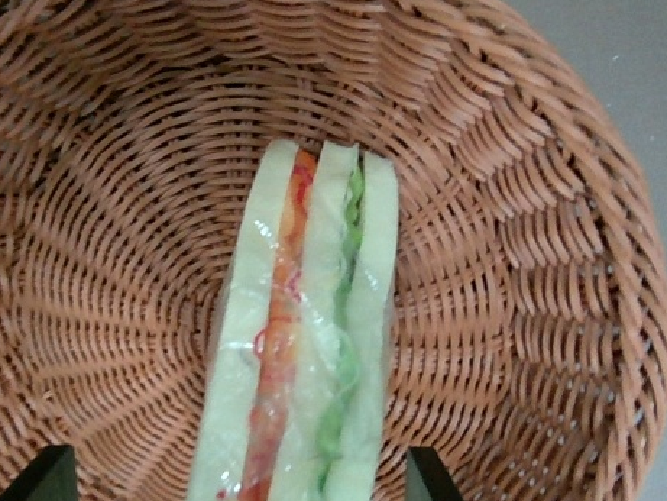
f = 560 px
Which is closer to where the photo was taken from, the sandwich near (298, 397) or the basket near (515, 180)? sandwich
How far into the scene is pixel (25, 494), counting from the camera, in meters? 0.114
0.4 metres: is pixel (206, 26) farther than that from the camera? Yes or no? no
How far back from the lens is pixel (651, 6), in meters? 0.213
is pixel (359, 194) closer than 0.1 metres to the camera
Yes or no? no
Is it pixel (388, 119) or pixel (274, 319) that's closer to the camera? pixel (274, 319)
